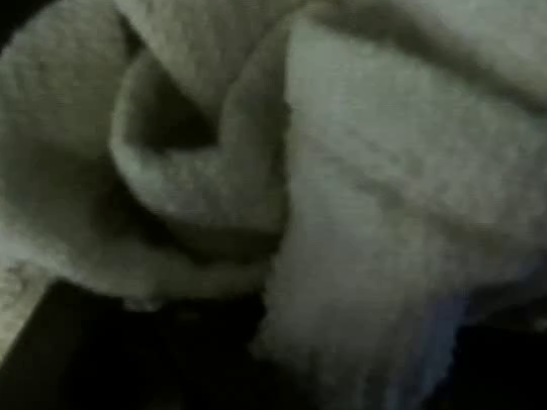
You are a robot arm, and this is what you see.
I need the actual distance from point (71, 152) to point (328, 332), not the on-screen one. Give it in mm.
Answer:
55 mm
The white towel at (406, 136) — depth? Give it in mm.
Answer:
114 mm
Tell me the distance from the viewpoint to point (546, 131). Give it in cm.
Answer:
11.1 cm
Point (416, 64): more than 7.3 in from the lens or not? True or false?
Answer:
false
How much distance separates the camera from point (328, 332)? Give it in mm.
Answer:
122 mm
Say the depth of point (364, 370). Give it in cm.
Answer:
12.1 cm
